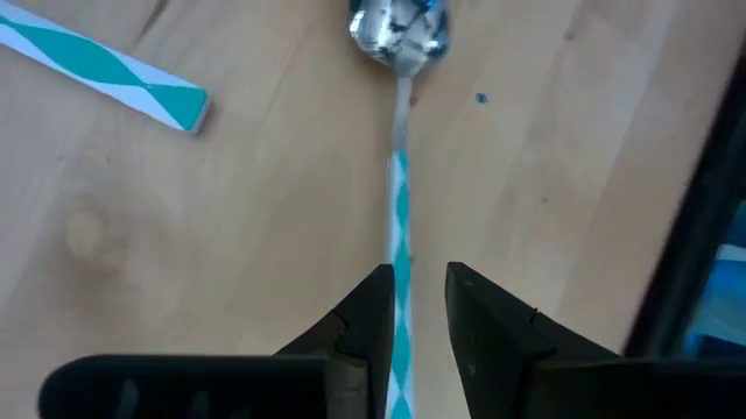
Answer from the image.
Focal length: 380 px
(1) In a swap of the spoon located at (398, 27) and the teal-and-white handle located at (152, 91), is the spoon located at (398, 27)'s trip across the image toward the right or left?
Solution: left
(2) Would a leftward swipe starting at the teal-and-white handle located at (152, 91), as seen by the camera, head toward the spoon located at (398, 27)?
Solution: no
